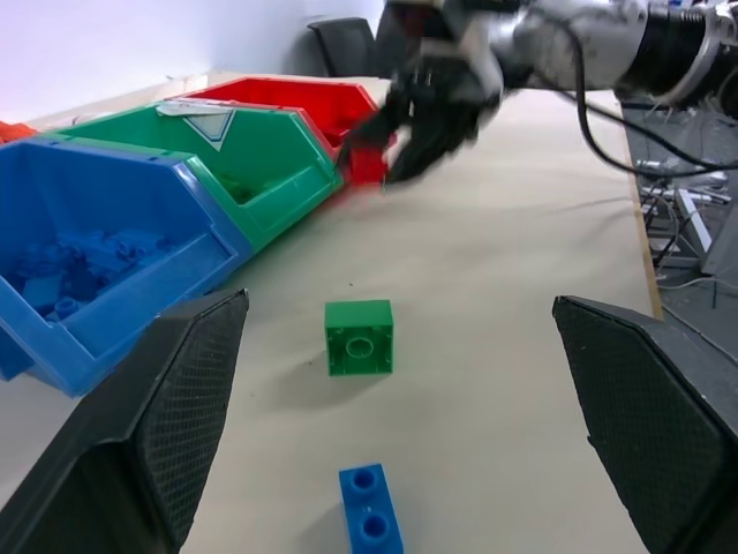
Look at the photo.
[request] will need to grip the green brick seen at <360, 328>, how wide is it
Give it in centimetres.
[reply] 3.2 cm.
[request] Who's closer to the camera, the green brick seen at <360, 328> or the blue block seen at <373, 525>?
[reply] The blue block.
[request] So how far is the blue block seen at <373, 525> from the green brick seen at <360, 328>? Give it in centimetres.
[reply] 8.8 cm.
